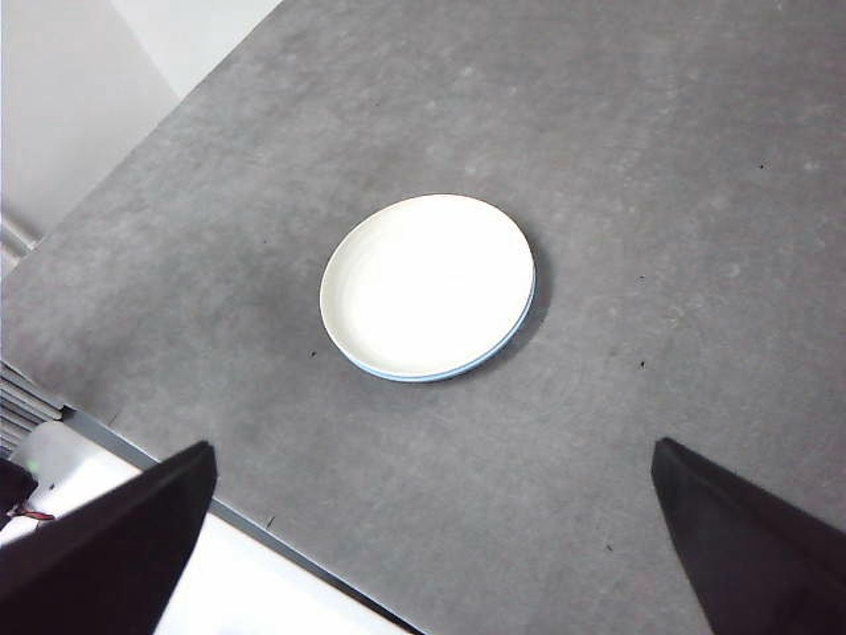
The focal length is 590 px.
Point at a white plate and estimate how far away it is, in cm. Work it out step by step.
Location: (426, 283)
Endpoints: (320, 288), (534, 288)
Apparent span = 534 - 320 = 214 px
Real span ≈ 20.5 cm
Depth = focal length · real span / apparent span = 590 · 20.5 / 214 = 56.5 cm
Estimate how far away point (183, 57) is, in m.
1.392
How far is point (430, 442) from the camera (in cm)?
49.6
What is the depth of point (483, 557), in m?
0.436
